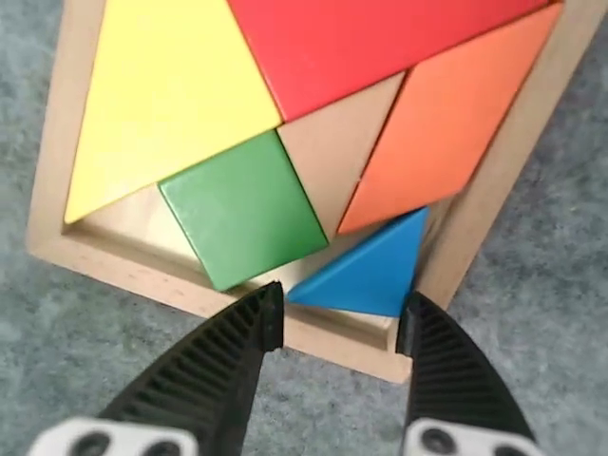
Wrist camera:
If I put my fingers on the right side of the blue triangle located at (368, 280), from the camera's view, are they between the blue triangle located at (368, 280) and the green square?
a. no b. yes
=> a
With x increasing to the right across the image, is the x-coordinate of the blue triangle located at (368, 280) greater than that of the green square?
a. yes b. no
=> a
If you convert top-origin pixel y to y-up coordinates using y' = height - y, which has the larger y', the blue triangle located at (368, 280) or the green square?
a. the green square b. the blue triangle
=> a
